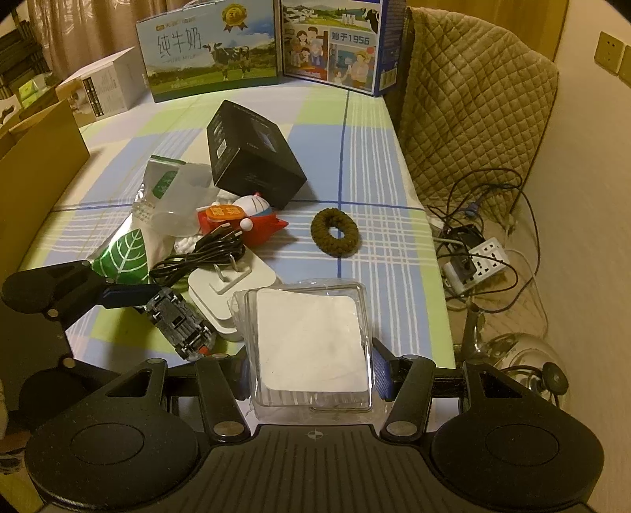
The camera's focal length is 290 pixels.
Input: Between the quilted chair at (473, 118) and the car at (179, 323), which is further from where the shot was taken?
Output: quilted chair
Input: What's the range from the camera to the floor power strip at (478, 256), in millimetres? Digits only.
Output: 564
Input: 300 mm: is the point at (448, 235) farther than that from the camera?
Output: Yep.
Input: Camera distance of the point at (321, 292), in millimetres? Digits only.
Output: 140
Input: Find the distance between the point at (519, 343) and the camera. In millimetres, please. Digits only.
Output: 362
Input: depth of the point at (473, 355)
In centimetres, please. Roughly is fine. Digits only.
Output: 41
